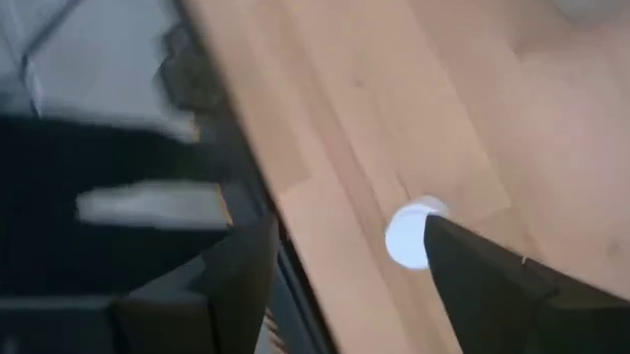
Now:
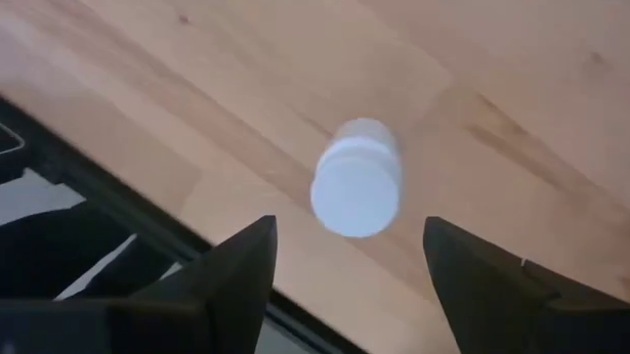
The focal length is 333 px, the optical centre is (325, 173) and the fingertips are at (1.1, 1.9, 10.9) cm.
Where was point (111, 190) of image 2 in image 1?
[243, 153]
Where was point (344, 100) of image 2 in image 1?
[431, 181]
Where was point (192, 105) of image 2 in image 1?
[332, 134]
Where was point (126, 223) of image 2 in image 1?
[237, 175]
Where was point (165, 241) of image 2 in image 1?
[256, 203]
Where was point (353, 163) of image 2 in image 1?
[418, 222]
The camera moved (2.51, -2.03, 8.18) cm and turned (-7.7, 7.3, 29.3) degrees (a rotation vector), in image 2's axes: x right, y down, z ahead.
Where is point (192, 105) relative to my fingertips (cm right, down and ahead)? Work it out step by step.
Same point in image 1: (332, 134)
Lens distortion: small
With the camera's turn undone = (332, 134) rotated by (7.7, -7.3, -29.3) degrees = (259, 101)
Parallax in x = 259 - 192 = 67 px
Pixels from centre = 259 - 325 = -66 px
Depth = (focal length × move right - pixels from centre × move ahead) / parallax = (333 × 2.51 - (-66) × 8.18) / 67 = (835.83 - (-539.88)) / 67 = 1375.71 / 67 = 20.5 cm
Right of the camera = (x - centre x) × depth / focal length = (192 - 325) × 20.5 / 333 = -8.2 cm
Down from the camera = (y - centre y) × depth / focal length = (105 - 173) × 20.5 / 333 = -4.2 cm
Offset = (right, down, depth) - fingertips = (-8.2, -4.2, 20.5) - (1.1, 1.9, 10.9) = (-9.3, -6.1, 9.6) cm
Between the fingers? no
